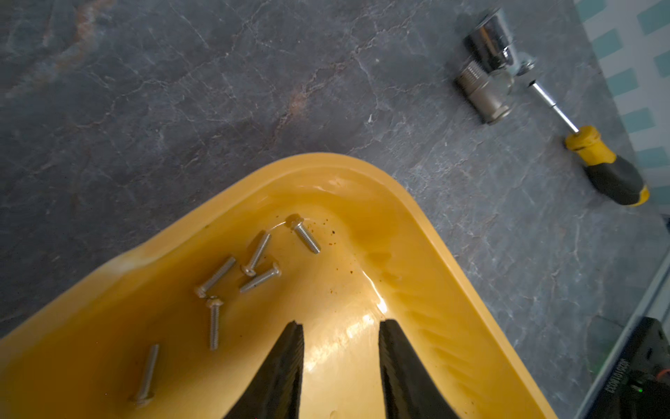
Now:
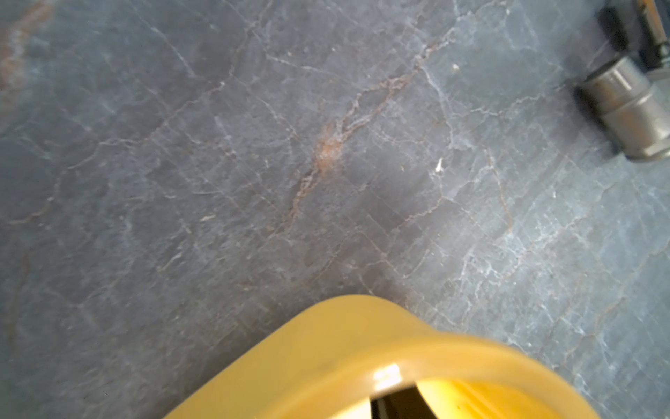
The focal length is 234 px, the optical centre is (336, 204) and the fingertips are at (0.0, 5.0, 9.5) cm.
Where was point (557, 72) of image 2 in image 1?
[441, 70]
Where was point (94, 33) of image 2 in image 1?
[142, 15]
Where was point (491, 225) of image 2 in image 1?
[406, 159]
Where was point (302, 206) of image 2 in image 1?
[281, 135]
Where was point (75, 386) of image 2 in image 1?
[118, 242]
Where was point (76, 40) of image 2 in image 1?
[130, 17]
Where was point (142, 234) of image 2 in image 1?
[171, 143]
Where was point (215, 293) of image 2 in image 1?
[221, 186]
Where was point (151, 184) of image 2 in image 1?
[178, 111]
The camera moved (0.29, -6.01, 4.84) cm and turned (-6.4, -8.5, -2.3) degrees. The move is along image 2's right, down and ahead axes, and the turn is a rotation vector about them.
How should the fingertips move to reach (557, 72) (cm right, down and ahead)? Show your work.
Match in image 1: (441, 70)
Lens distortion: small
Corrected for the turn = (441, 70) rotated by (6.4, 8.5, 2.3) degrees = (504, 24)
Shift in x = 504 - 557 = -53 px
Pixels from centre = 504 - 336 = 168 px
Depth = (focal length × move right - pixels from centre × move ahead) / shift = (234 × 0.29 - 168 × 4.84) / (-53) = (67.86 - 813.12) / (-53) = -745.26 / (-53) = 14.1 cm
Right of the camera ≈ 13.3 cm
Down from the camera ≈ -7.4 cm
From the fingertips = (right, down, depth) - fingertips = (13.3, -7.4, 14.1) - (0.0, 5.0, 9.5) = (13.3, -12.4, 4.6) cm
Would closing now pinch that exact spot? no
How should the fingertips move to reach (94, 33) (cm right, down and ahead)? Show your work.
Match in image 1: (142, 15)
Lens distortion: small
Corrected for the turn = (142, 15) rotated by (6.4, 8.5, 2.3) degrees = (187, -16)
Shift in x = 187 - 94 = 93 px
Pixels from centre = 187 - 336 = -149 px
Depth = (focal length × move right - pixels from centre × move ahead) / shift = (234 × 0.29 - (-149) × 4.84) / 93 = (67.86 - (-721.16)) / 93 = 789.02 / 93 = 8.5 cm
Right of the camera ≈ -8.8 cm
Down from the camera ≈ -5.8 cm
From the fingertips = (right, down, depth) - fingertips = (-8.8, -5.8, 8.5) - (0.0, 5.0, 9.5) = (-8.8, -10.8, -1.0) cm
Would closing now pinch that exact spot? no
